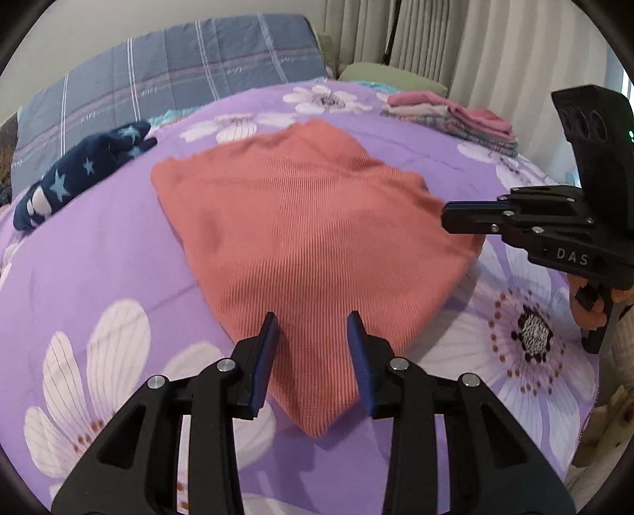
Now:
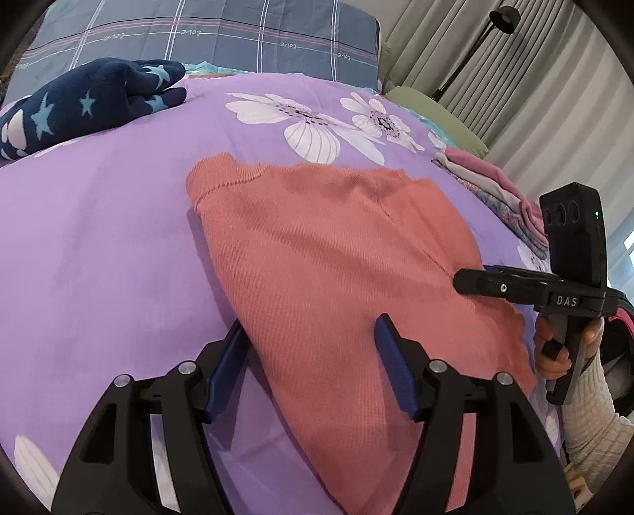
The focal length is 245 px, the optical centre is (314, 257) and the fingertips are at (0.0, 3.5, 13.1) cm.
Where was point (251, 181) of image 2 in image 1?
[182, 165]
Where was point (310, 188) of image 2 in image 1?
[219, 156]
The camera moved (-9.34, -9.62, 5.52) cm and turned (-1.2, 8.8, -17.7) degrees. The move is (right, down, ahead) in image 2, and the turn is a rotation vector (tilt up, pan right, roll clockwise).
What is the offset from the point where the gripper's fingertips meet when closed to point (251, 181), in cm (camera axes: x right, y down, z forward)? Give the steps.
Same point in image 1: (182, 165)
Lens distortion: too large to triangulate
Depth by eye: about 13.2 cm
Right of the camera: about -3.6 cm
Down from the camera: about -4.4 cm
Offset = (right, down, depth) - fingertips = (-3.6, -4.4, 13.2) - (0.0, 3.5, 13.1) = (-3.6, -7.9, 0.1) cm
Between the fingers? no
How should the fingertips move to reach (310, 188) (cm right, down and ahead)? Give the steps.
Same point in image 1: (219, 156)
Lens distortion: too large to triangulate
Depth by eye: about 15.4 cm
Right of the camera: about -0.3 cm
Down from the camera: about -4.5 cm
Offset = (right, down, depth) - fingertips = (-0.3, -4.5, 15.4) - (0.0, 3.5, 13.1) = (-0.3, -8.0, 2.3) cm
Between the fingers? no
